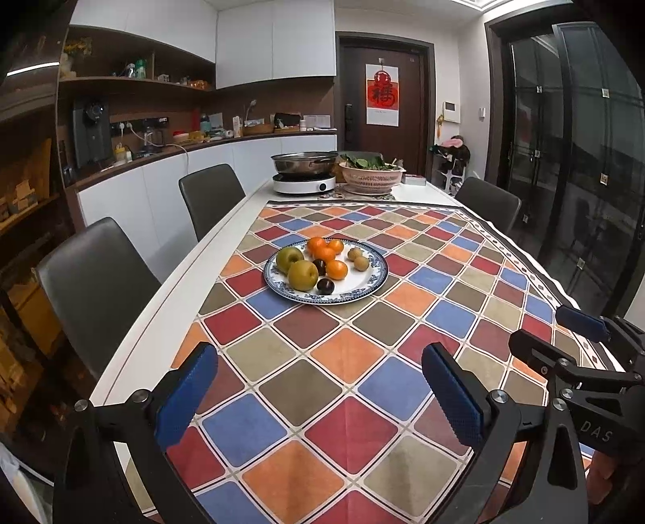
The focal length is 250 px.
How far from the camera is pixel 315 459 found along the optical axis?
0.591 feet

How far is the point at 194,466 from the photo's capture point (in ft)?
0.526

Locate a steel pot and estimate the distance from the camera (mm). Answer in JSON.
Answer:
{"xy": [304, 162], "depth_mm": 811}

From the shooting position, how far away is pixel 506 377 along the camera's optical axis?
0.751ft

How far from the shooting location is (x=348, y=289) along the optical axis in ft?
1.293

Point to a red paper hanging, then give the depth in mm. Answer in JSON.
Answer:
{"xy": [381, 94], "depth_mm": 1914}

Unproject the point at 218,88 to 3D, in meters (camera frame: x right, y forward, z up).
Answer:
(-0.848, 1.524, 1.556)

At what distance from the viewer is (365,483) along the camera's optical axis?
0.514 ft

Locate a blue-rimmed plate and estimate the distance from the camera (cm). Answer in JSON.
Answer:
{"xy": [373, 282], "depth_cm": 39.5}

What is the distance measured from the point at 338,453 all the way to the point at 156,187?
124.3cm

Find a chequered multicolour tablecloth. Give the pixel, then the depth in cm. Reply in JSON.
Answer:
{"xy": [350, 354], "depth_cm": 28.8}

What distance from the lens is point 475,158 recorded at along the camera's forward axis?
5.564 feet

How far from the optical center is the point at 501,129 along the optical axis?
51.10 inches

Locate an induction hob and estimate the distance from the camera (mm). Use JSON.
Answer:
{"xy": [304, 183], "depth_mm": 837}

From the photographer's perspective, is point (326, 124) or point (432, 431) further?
point (326, 124)

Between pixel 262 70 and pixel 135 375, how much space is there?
7.059ft

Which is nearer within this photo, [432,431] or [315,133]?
[432,431]

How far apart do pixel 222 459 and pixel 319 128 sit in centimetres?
230.3

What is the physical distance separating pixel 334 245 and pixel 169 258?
1.009 metres

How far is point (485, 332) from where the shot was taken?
0.298 metres

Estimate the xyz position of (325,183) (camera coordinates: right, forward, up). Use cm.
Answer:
(2.2, 85.4, 32.8)

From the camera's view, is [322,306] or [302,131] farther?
[302,131]
